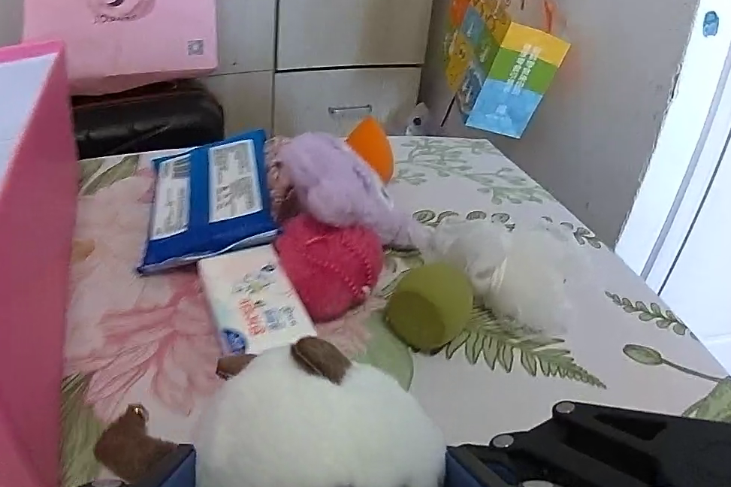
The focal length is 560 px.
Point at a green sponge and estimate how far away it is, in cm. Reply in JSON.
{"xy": [430, 307], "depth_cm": 26.7}
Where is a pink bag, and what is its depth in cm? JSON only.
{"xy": [129, 4], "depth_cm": 74.3}
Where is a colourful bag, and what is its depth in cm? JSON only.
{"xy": [500, 65], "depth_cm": 72.7}
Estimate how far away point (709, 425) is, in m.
0.14
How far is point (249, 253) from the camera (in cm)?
30.0
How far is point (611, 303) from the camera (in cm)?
33.1
